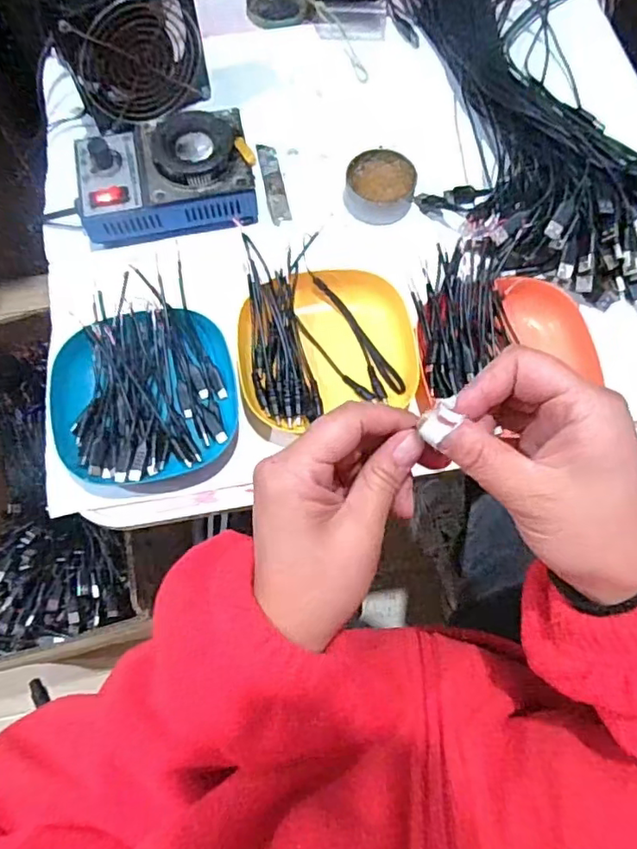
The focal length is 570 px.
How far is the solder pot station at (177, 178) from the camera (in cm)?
50.9
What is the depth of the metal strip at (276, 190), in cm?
54.2
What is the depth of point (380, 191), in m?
0.515
